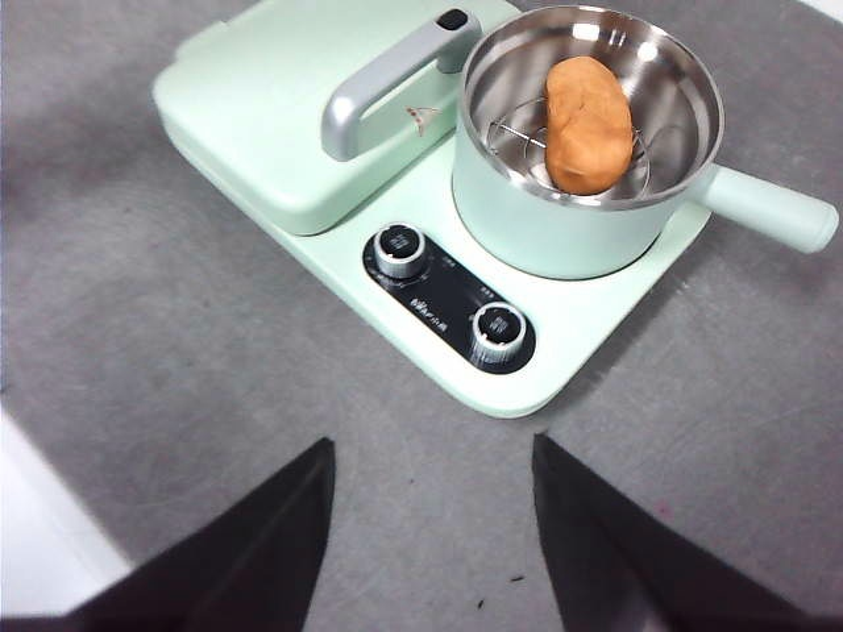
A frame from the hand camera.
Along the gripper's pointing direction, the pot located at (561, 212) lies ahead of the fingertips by 23 centimetres.
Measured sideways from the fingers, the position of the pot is 7 centimetres right.
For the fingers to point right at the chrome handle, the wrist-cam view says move up.
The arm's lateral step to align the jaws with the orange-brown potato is 9 centimetres right.
